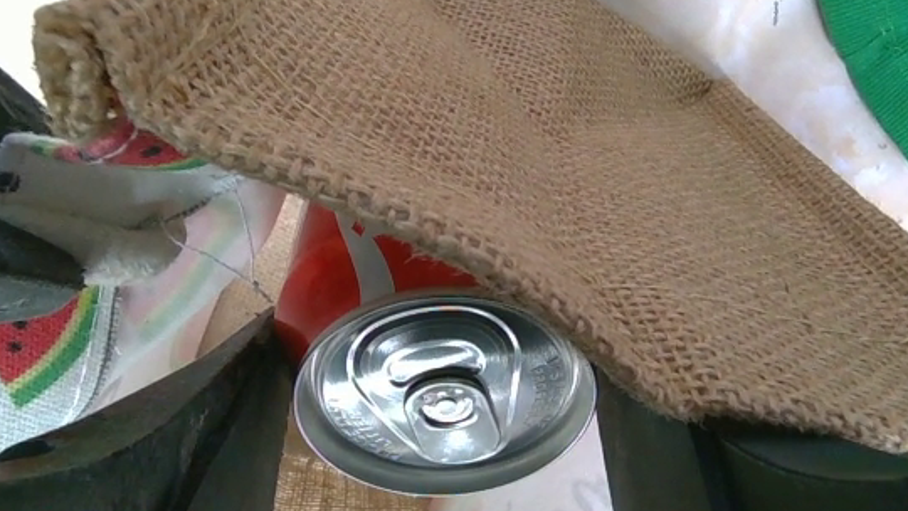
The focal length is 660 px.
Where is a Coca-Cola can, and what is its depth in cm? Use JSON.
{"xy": [438, 390], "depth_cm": 11.7}
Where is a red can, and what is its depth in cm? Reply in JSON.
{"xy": [347, 264], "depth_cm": 11.1}
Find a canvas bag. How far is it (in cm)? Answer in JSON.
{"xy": [343, 49], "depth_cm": 9.8}
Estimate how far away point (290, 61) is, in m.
0.083
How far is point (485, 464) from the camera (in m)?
0.133
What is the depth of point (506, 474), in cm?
13.7
